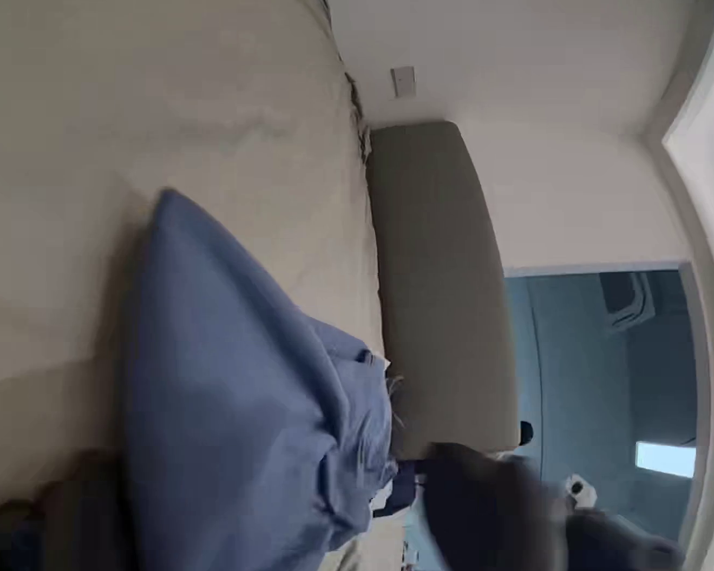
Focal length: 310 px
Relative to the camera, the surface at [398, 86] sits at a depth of 1.27 m.
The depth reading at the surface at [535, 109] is 1.30 m.
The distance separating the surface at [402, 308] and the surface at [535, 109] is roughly 1.31 m.
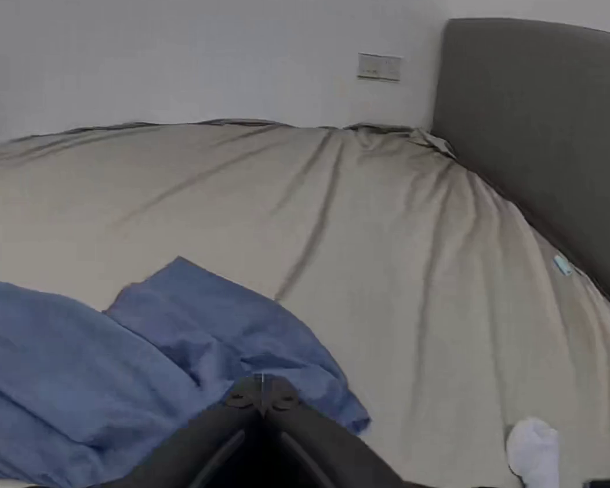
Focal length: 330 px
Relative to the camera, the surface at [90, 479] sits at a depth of 0.21 m.
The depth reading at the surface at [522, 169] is 0.76 m.
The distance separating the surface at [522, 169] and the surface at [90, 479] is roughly 1.04 m.
